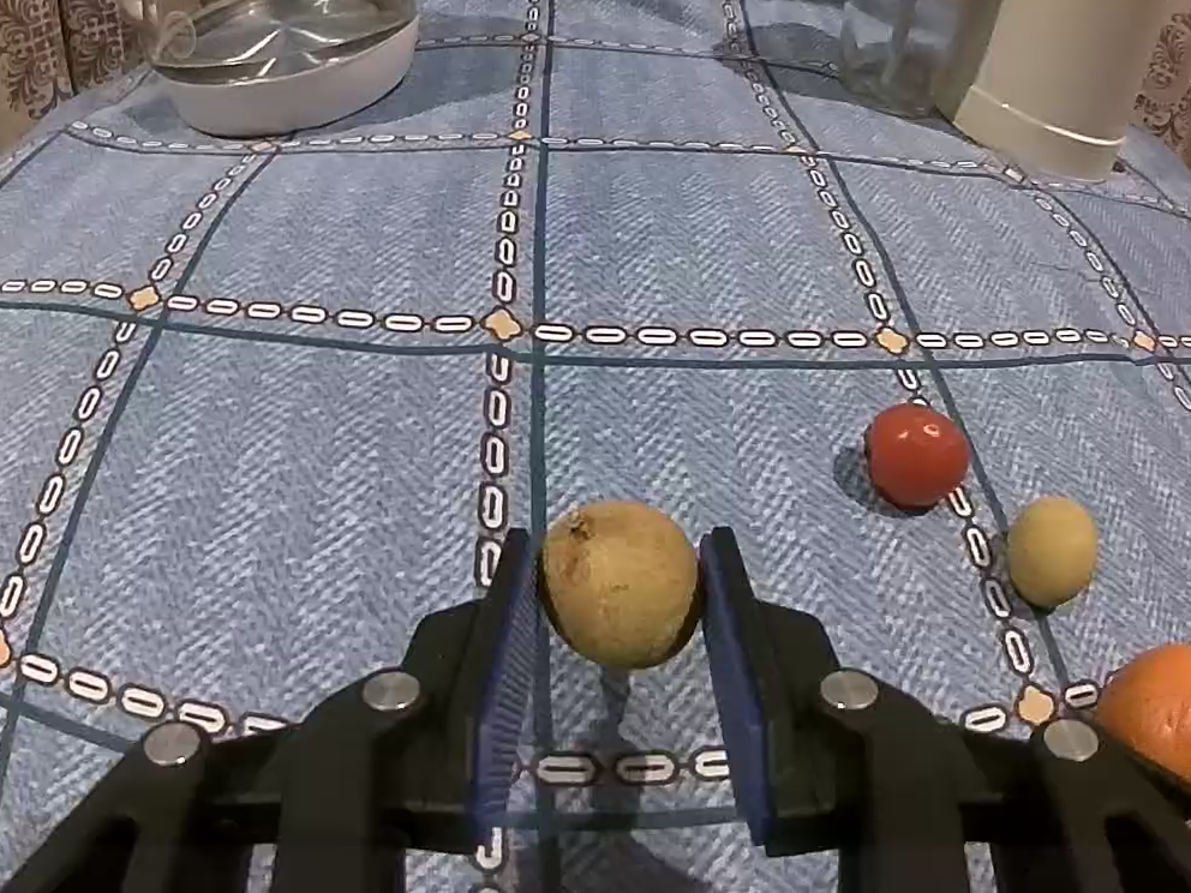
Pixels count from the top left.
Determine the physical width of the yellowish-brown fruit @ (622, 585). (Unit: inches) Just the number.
1.0
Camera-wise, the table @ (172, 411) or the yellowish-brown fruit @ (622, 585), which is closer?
yellowish-brown fruit
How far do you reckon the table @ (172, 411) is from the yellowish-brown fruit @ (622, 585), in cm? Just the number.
15.0
